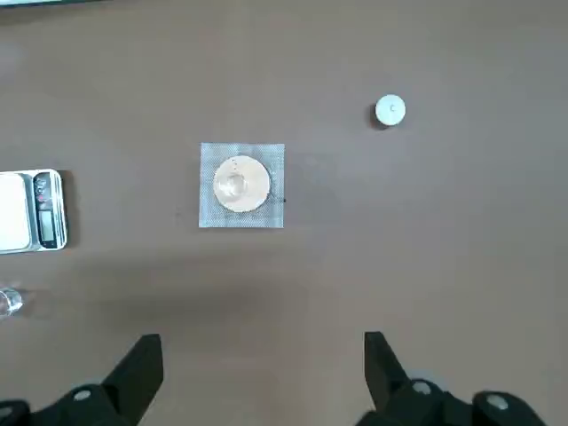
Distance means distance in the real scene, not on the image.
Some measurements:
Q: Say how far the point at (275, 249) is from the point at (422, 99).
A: That's roughly 383 mm.
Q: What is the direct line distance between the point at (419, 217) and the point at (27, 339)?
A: Straight line: 784 mm.
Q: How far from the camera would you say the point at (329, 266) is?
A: Estimated at 642 mm.
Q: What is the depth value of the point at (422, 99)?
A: I'd say 622 mm.
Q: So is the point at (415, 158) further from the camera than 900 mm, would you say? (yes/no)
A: No
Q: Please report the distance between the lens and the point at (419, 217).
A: Estimated at 633 mm.
